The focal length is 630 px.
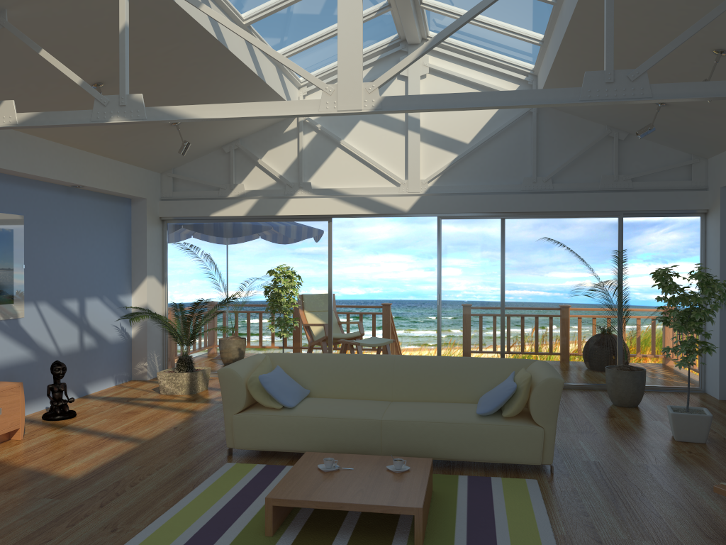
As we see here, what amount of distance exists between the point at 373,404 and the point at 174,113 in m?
2.49

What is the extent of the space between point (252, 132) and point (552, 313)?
4174 millimetres

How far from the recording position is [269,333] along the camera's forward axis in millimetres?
7784

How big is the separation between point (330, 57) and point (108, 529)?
552 cm

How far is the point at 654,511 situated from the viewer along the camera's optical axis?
3557 mm

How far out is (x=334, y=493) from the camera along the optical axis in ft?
10.6

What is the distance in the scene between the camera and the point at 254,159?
25.5ft

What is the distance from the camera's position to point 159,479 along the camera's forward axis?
4087mm

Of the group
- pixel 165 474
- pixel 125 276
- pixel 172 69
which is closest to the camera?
pixel 165 474

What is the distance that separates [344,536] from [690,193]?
221 inches

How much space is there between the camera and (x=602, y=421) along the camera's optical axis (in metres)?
5.63

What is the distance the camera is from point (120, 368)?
7388 mm

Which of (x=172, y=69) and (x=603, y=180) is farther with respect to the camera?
(x=603, y=180)

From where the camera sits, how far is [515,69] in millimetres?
7214

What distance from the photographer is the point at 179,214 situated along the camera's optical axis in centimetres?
784

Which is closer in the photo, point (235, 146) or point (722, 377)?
point (722, 377)

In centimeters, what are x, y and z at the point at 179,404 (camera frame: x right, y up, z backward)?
(-184, -132, -631)

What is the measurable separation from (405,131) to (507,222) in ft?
5.28

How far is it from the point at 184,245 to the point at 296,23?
3224mm

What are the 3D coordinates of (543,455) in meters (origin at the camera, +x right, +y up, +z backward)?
(1.20, -1.22, -4.19)

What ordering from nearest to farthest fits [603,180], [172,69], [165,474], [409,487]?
[409,487] → [165,474] → [172,69] → [603,180]

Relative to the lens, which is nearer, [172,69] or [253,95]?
[172,69]

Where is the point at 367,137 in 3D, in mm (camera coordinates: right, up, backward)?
(55, 1617, -7527)
